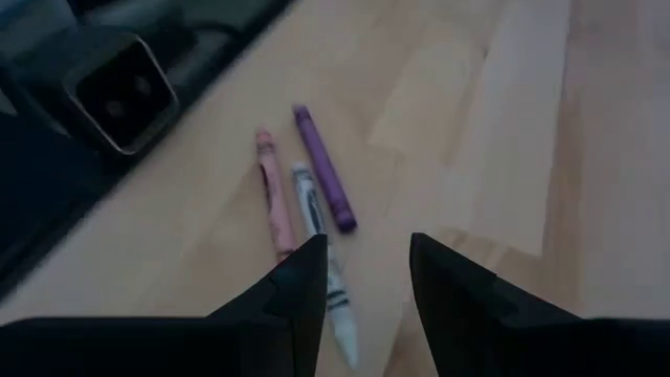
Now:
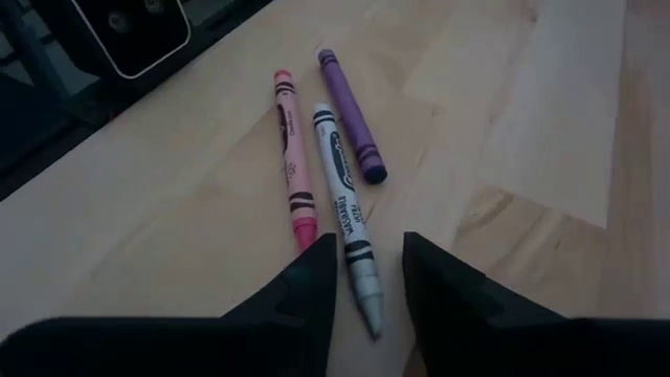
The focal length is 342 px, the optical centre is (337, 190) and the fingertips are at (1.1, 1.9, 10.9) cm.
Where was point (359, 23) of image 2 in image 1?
[327, 72]
